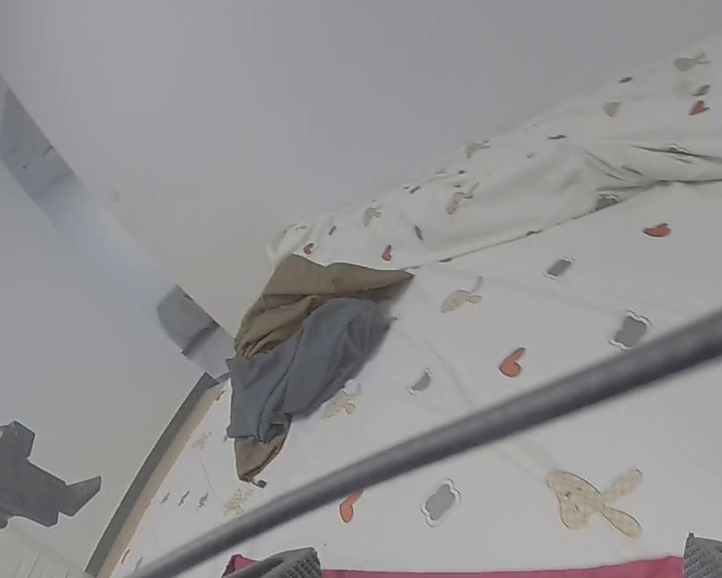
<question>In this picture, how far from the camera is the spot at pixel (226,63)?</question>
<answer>142 cm</answer>
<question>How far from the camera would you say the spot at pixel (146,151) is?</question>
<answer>187 cm</answer>
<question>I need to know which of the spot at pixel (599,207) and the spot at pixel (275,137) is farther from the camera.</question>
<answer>the spot at pixel (275,137)</answer>
